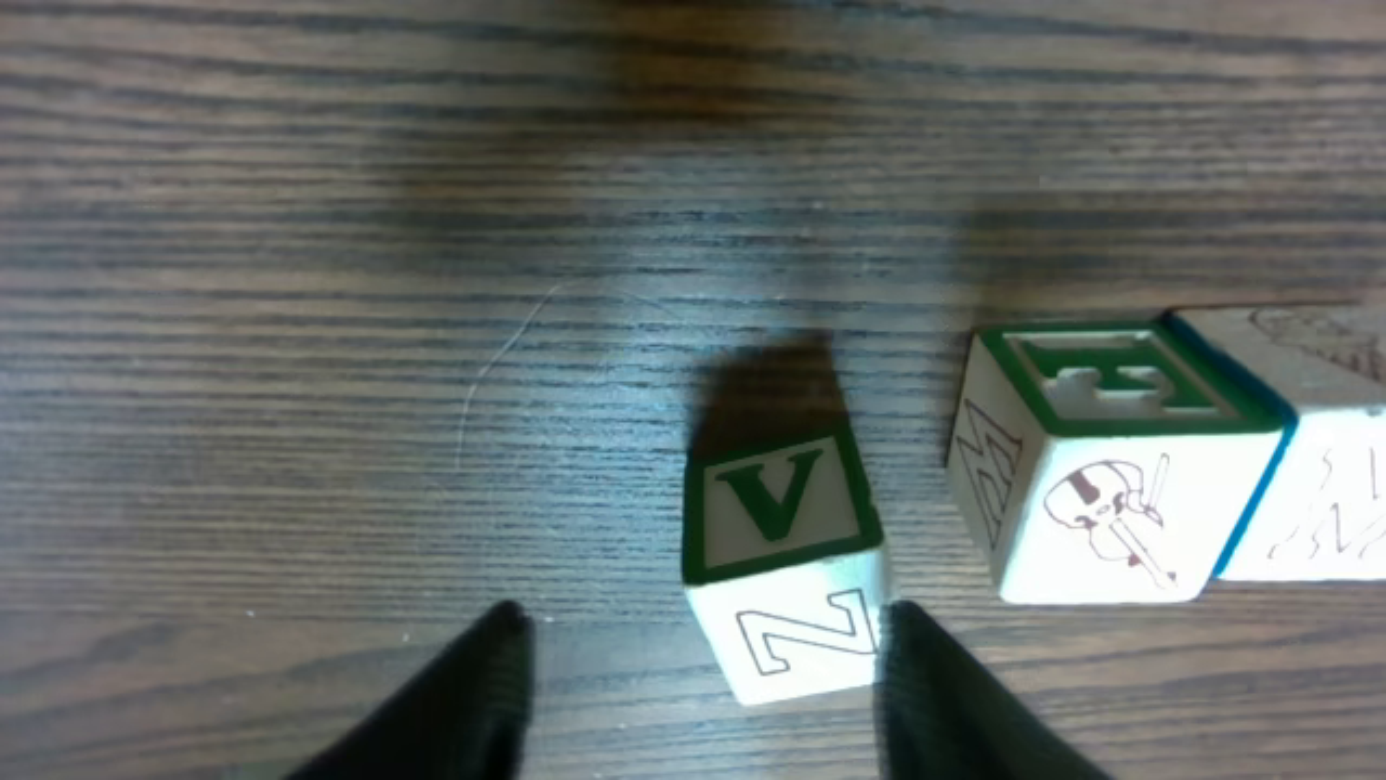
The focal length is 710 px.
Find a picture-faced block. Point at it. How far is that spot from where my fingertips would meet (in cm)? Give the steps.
Where the fingertips would meet: at (688, 640), depth ≈ 9.5 cm
Picture-faced block: at (1306, 349), depth ≈ 9.6 cm
Forward = object depth − fingertip depth = 9.6 − 9.5 = 0.1 cm
Right of the fingertips ≈ 8.5 cm
Down from the fingertips ≈ -3.9 cm
Distance = √(forward² + right² + down²) = √(0.1² + 8.5² + (-3.9)²) = 9.4 cm
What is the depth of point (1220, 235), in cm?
10.2
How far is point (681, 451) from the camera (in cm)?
12.4
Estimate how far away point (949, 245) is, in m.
0.103
